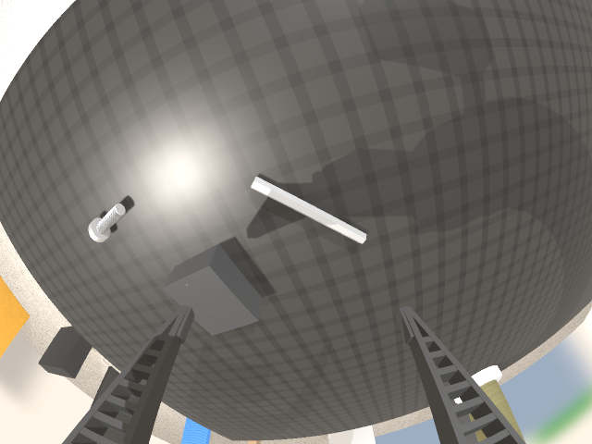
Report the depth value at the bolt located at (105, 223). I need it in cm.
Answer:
It's about 11.8 cm away.
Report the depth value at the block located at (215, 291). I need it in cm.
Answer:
It's about 12.8 cm away.
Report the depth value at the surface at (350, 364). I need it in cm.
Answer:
It's about 20.3 cm away.
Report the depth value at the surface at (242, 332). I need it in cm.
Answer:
It's about 17.6 cm away.
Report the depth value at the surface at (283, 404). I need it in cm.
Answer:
It's about 24.5 cm away.
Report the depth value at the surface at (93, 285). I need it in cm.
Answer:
It's about 15.6 cm away.
